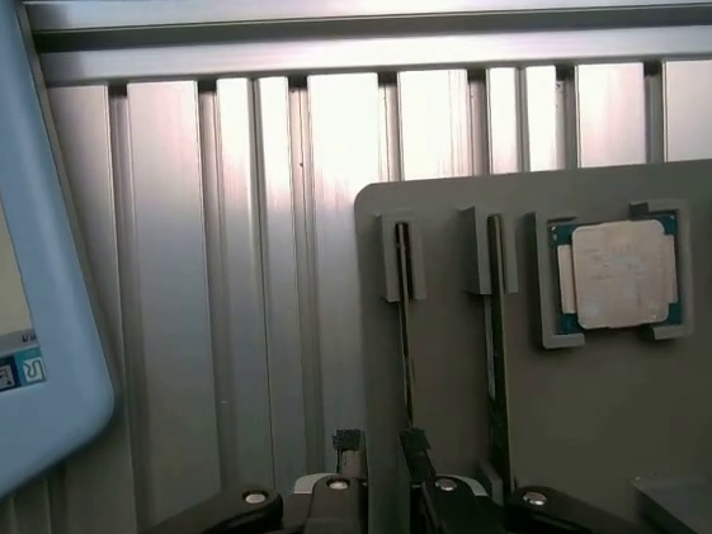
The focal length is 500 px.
<question>what is distance of the spot at pixel (x=311, y=425) to the camera
(A) 22.5 centimeters
(B) 43.9 centimeters</question>
<answer>A</answer>
<question>Say the depth of the processor seen at (x=614, y=274).
(A) 48.2 centimeters
(B) 31.6 centimeters
(C) 20.7 centimeters</question>
<answer>C</answer>
<question>How far away does the spot at pixel (x=240, y=478) sit from the point where this was shot?
(A) 97.5 centimeters
(B) 22.4 centimeters
(C) 46.7 centimeters
(D) 203.4 centimeters</question>
<answer>B</answer>
<question>Does the holder seen at (x=599, y=426) fall at a range of less than 10 centimeters from the camera?
(A) Yes
(B) No</question>
<answer>B</answer>
<question>How far away from the viewer does the ram seen at (x=408, y=338) sit?
(A) 33.1 centimeters
(B) 21.7 centimeters
(C) 9.3 centimeters
(D) 14.2 centimeters</question>
<answer>B</answer>
<question>How far into the scene is the spot at pixel (x=489, y=141), counting from the camera?
(A) 35.1 centimeters
(B) 22.8 centimeters</question>
<answer>B</answer>
<question>I'd like the distance from the camera to the spot at pixel (x=533, y=3).
(A) 22.9 centimeters
(B) 82.8 centimeters
(C) 43.5 centimeters</question>
<answer>A</answer>
